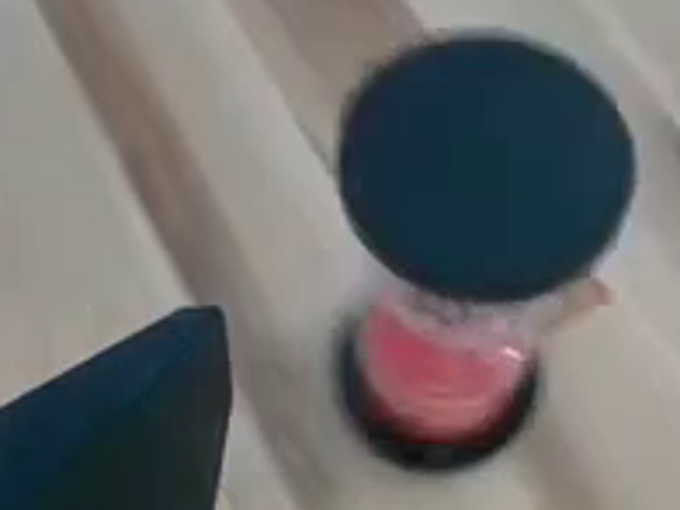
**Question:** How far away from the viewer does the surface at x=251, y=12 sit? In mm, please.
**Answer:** 305

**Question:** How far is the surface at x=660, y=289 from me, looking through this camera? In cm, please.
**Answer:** 26.9

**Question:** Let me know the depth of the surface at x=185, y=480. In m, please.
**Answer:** 0.097

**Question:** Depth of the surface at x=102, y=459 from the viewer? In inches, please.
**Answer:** 3.1

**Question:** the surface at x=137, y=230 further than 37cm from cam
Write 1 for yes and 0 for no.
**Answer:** 0

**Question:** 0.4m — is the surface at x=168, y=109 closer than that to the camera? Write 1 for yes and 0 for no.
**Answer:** 1

